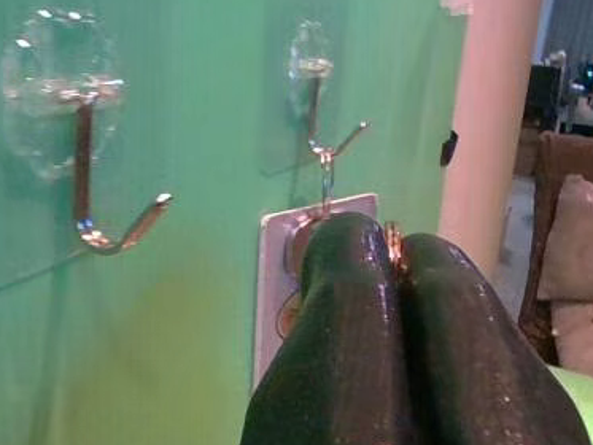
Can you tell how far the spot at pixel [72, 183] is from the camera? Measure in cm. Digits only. 12.4
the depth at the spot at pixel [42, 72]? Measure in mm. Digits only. 112
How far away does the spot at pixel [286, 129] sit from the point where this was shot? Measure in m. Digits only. 0.196
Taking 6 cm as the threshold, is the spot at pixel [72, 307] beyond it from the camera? yes
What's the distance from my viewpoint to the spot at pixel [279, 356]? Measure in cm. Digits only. 7.1
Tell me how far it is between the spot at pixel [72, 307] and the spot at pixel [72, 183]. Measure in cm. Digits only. 2.5
